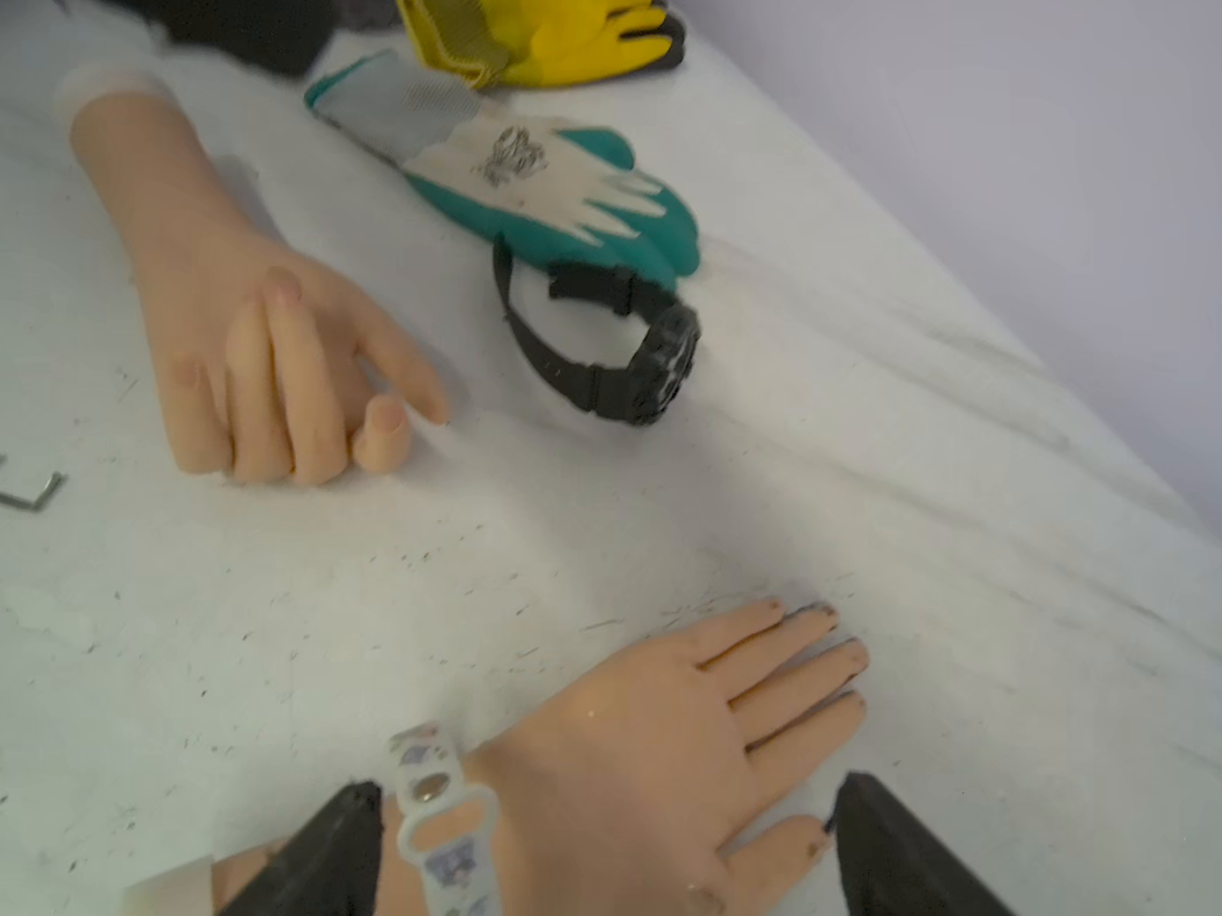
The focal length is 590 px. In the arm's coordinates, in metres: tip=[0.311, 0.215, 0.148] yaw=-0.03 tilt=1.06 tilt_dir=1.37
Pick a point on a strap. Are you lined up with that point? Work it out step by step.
Strap: at (446, 827)
Going straight down, the gripper lands at: (514, 839)
Offset right in the picture ~ -0.022 m
Offset up in the picture ~ -0.001 m
Picture right, in the arm's axes = (cos(yaw), sin(yaw)) = (cos(-0.03), sin(-0.03)) = (1.000, -0.030)
Picture up, in the arm's axes = (-sin(yaw), cos(yaw)) = (0.030, 1.000)
Move = offset right * picture right + offset up * picture up = -0.022 * (1.000, -0.030) + (-0.001) * (0.030, 1.000) = (-0.022, 0.000) m
Target = tip + move = (0.311, 0.215) + (-0.022, 0.000) = (0.289, 0.215) m
Length of the move = sqrt((-0.022)**2 + 0.000**2) = 0.022 m
Lined up (within 0.02 m)? 0.022 >= 0.02, so no
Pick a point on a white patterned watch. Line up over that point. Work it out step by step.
White patterned watch: at (460, 900)
Going straight down, the gripper lands at: (514, 839)
Offset right in the picture ~ -0.016 m
Offset up in the picture ~ -0.012 m
Picture right, in the arm's axes = (cos(yaw), sin(yaw)) = (cos(-0.03), sin(-0.03)) = (1.000, -0.030)
Picture up, in the arm's axes = (-sin(yaw), cos(yaw)) = (0.030, 1.000)
Move = offset right * picture right + offset up * picture up = -0.016 * (1.000, -0.030) + (-0.012) * (0.030, 1.000) = (-0.016, -0.012) m
Target = tip + move = (0.311, 0.215) + (-0.016, -0.012) = (0.295, 0.203) m
Length of the move = sqrt((-0.016)**2 + (-0.012)**2) = 0.02000 m
Lined up before the move (within 0.02 m)? 0.02000 >= 0.02, so no
